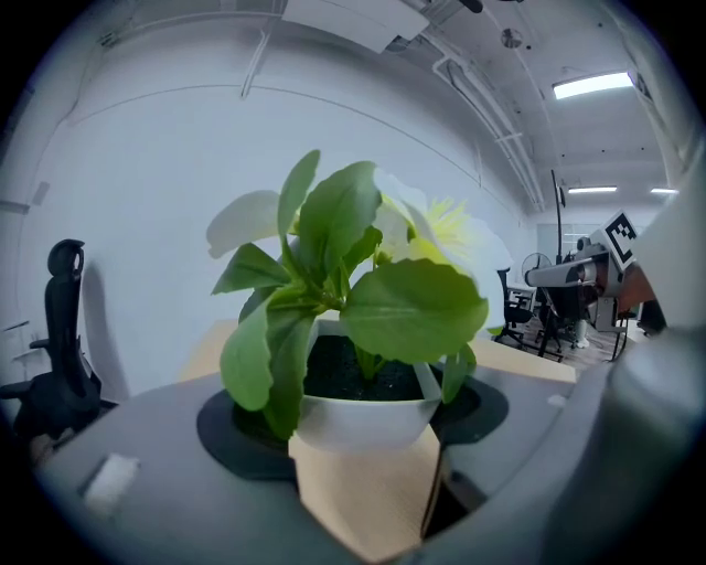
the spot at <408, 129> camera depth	106.4cm.
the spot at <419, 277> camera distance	6.2cm.
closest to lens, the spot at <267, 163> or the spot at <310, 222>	The spot at <310, 222>.
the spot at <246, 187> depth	65.7cm.
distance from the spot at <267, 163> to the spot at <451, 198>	155.5cm.
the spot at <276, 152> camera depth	69.1cm.
